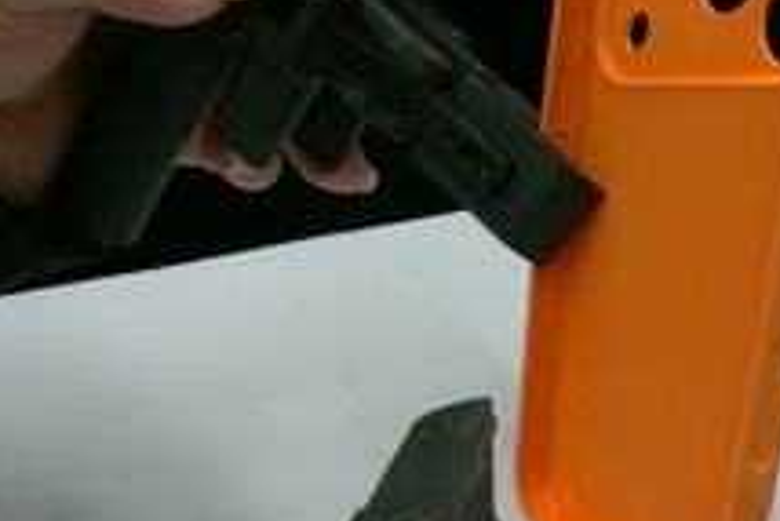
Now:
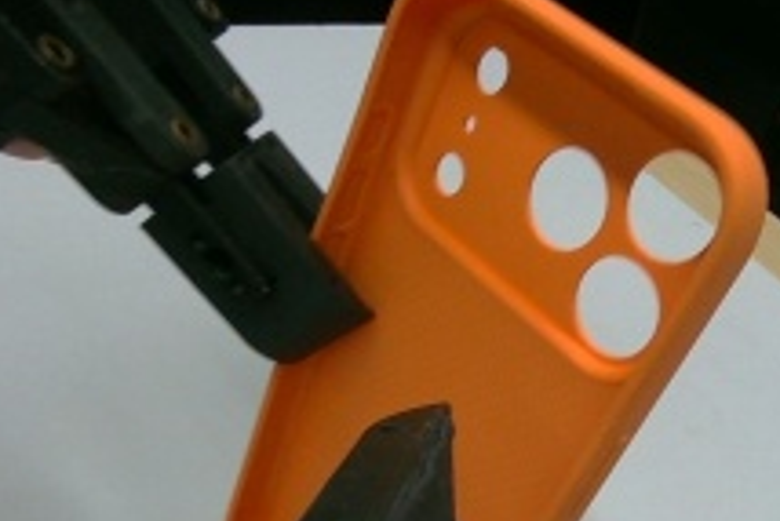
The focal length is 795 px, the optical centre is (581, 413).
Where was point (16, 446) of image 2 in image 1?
out of view
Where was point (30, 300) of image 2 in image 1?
[306, 428]
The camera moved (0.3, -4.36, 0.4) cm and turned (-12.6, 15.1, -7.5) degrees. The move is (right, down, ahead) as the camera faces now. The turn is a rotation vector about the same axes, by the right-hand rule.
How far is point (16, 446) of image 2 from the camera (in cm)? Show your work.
Same point in image 1: out of view, so can't triangulate
Estimated depth ~ 24.6 cm
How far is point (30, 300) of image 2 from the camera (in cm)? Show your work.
Same point in image 1: (306, 428)
Lens distortion: small
With the camera's turn undone = (306, 428) rotated by (12.6, -15.1, 7.5) degrees = (42, 181)
Shift in y = 181 - 300 = -119 px
Pixels from centre = 181 - 413 = -232 px
Depth = (focal length * move down - pixels from centre * move ahead) / shift = (795 * (-4.36) - (-232) * 0.4) / (-119) = (-3466.2 - (-92.8)) / (-119) = -3373.4 / (-119) = 28.3 cm
